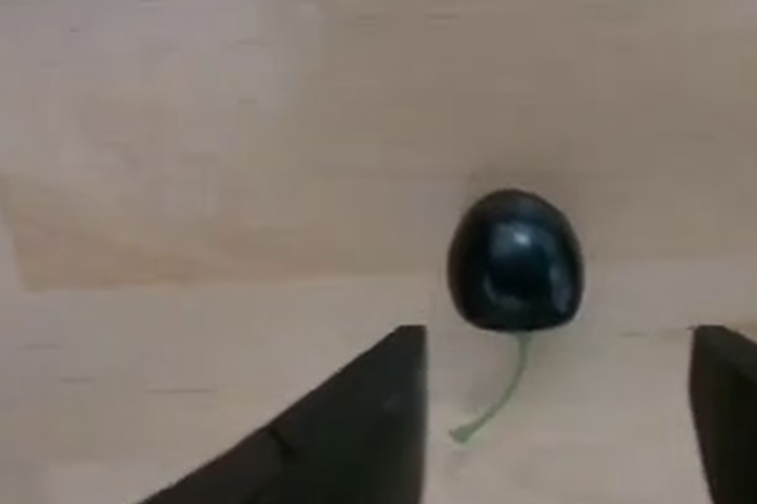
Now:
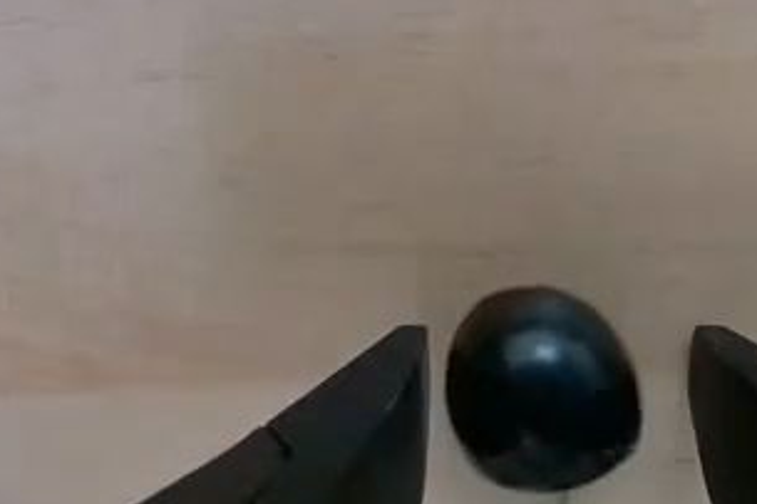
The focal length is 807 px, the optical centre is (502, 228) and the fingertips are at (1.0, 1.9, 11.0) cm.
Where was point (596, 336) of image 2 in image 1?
[559, 229]
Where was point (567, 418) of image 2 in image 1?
[534, 274]
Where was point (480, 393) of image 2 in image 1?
[470, 265]
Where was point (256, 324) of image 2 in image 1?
[309, 229]
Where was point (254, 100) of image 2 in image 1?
[315, 60]
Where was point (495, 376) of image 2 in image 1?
[482, 252]
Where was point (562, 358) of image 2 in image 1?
[532, 243]
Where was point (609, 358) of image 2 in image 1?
[567, 246]
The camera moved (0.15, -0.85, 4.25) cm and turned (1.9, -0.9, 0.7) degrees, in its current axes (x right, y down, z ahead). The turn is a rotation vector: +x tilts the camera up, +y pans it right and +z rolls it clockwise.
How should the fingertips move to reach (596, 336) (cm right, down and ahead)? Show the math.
Same point in image 1: (559, 229)
Lens distortion: small
Without the rotation = (559, 229) rotated by (-1.9, 0.9, -0.7) degrees = (572, 255)
Shift in y = 255 - 336 = -81 px
Pixels from centre = 255 - 228 = 27 px
Depth = (focal length * move down - pixels from centre * move ahead) / shift = (807 * (-0.85) - 27 * 4.25) / (-81) = (-685.95 - 114.75) / (-81) = -800.7 / (-81) = 9.9 cm
Right of the camera = (x - centre x) * depth / focal length = (596 - 502) * 9.9 / 807 = 1.2 cm
Down from the camera = (y - centre y) * depth / focal length = (336 - 228) * 9.9 / 807 = 1.3 cm
From the fingertips = (right, down, depth) - fingertips = (1.2, 1.3, 9.9) - (1.0, 1.9, 11.0) = (0.2, -0.6, -1.1) cm
Would closing now pinch that exact spot? yes
